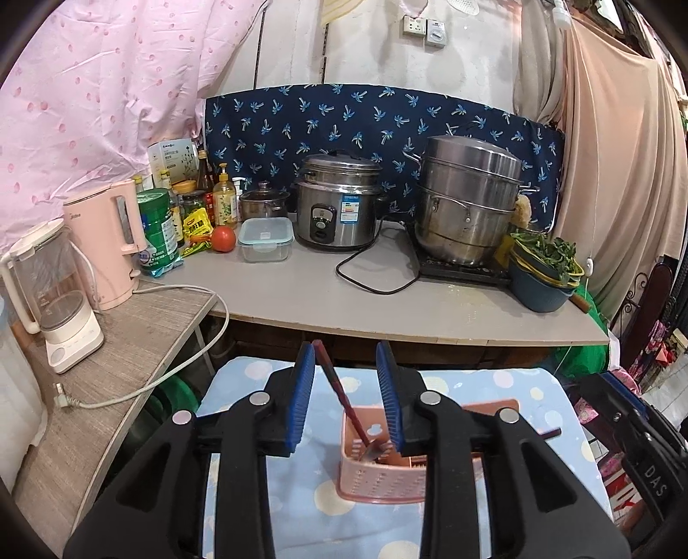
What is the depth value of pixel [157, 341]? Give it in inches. 13.9
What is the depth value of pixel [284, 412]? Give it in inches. 2.9
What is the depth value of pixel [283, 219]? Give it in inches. 30.6
